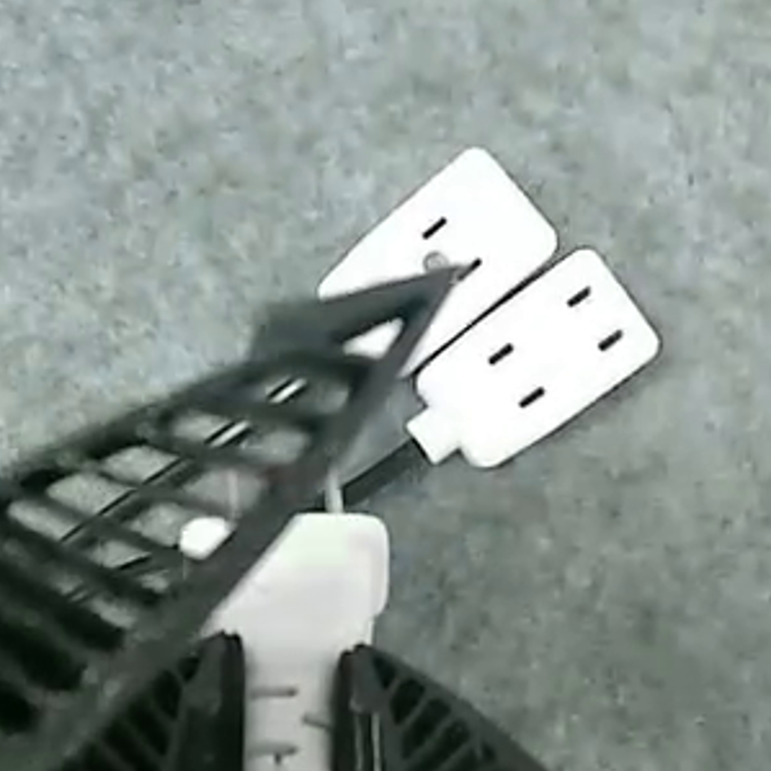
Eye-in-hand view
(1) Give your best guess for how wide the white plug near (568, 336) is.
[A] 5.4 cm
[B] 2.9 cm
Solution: B
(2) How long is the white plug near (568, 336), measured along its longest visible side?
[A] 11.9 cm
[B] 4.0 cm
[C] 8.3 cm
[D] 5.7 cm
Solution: D
